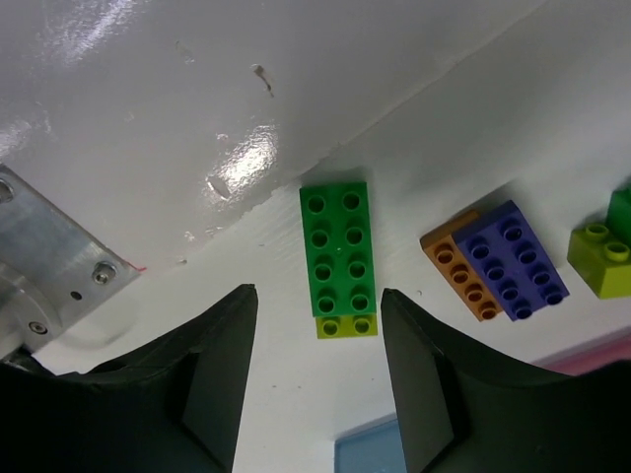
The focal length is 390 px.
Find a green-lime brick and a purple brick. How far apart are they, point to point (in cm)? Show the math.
Green-lime brick: pixel (336, 214), depth ≈ 17.9 cm
Purple brick: pixel (500, 245), depth ≈ 17.9 cm
Gap across the image ≈ 7.7 cm
Depth gap = 17.9 - 17.9 = 0.0 cm
Straight-line distance = sqrt(gap across the image^2 + depth gap^2) = sqrt(7.7^2 + 0.0^2) = 7.7 cm
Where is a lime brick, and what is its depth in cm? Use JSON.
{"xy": [598, 256], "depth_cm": 17.6}
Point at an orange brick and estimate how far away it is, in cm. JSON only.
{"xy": [439, 246], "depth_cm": 19.1}
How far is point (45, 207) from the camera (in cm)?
18.5
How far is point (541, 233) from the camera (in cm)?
19.6
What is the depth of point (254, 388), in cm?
27.3
